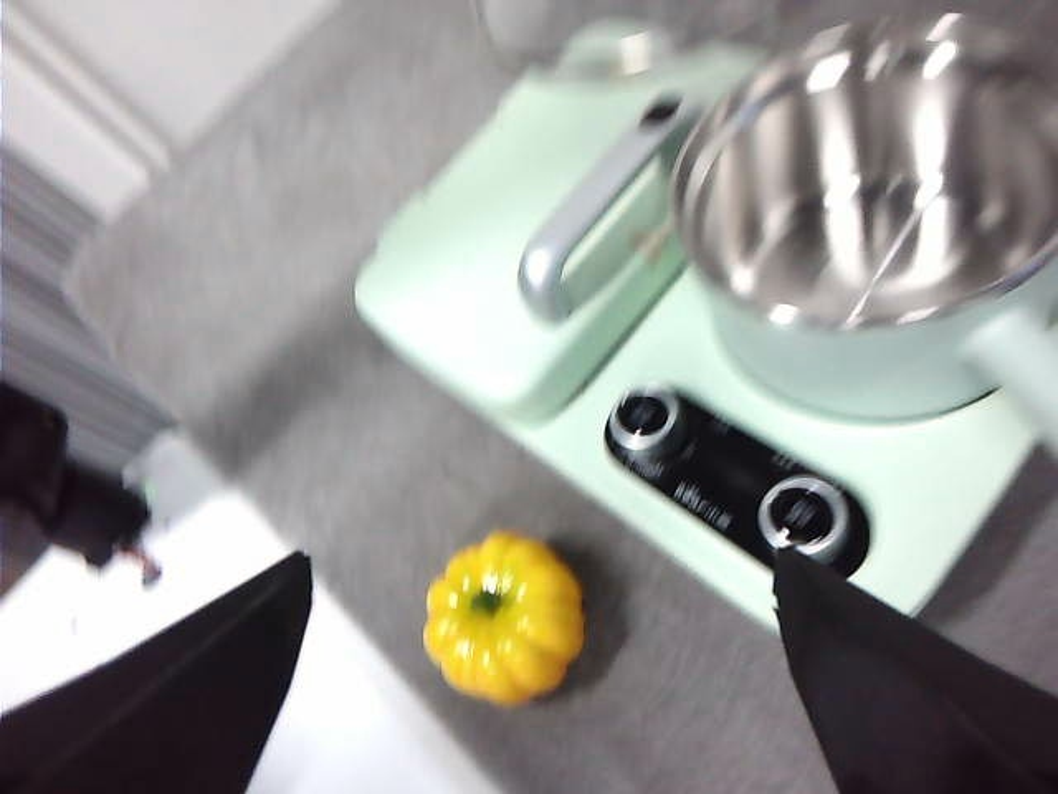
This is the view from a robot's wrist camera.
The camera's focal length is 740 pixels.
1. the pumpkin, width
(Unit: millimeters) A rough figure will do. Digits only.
80
